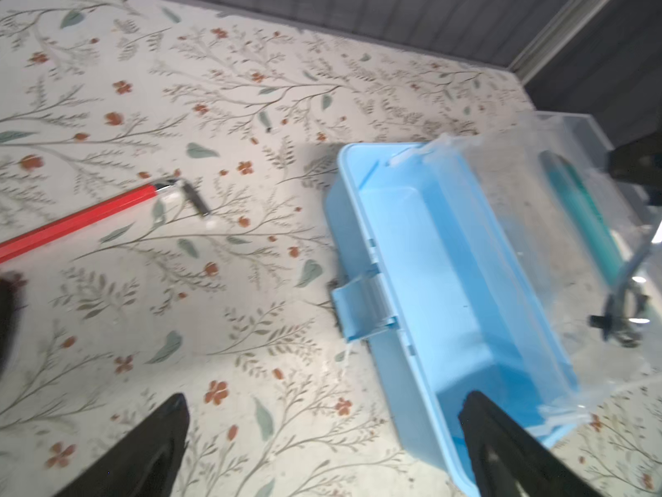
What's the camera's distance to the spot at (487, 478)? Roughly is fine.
about 8 centimetres
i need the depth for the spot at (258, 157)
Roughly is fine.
about 30 centimetres
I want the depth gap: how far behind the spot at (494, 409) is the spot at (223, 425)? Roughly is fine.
about 12 centimetres
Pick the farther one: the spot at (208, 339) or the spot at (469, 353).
the spot at (469, 353)
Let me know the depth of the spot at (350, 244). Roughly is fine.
about 27 centimetres
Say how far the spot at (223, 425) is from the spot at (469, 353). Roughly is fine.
about 25 centimetres
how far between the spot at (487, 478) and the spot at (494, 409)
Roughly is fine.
about 2 centimetres
